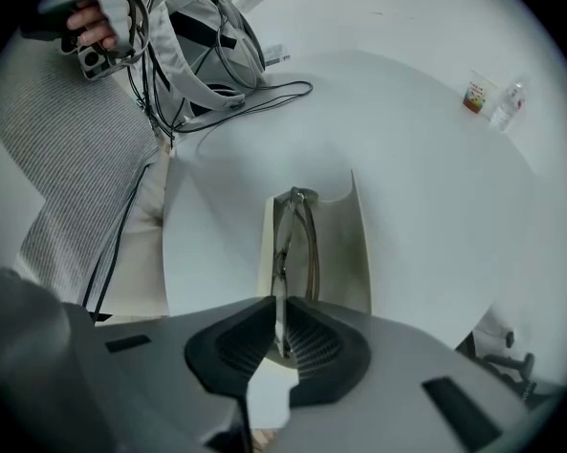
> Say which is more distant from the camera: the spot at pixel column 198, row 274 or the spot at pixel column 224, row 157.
The spot at pixel column 224, row 157.
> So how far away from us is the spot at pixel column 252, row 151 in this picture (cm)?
22.9 centimetres.
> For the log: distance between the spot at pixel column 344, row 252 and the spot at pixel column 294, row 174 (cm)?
11.9 centimetres.
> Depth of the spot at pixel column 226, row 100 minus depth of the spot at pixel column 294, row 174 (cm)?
8.7 centimetres.
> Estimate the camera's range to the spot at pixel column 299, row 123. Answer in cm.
23.3 centimetres.
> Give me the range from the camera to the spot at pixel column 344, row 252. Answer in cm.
13.8 centimetres.
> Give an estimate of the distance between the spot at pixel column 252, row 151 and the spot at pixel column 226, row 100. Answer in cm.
21.0 centimetres.
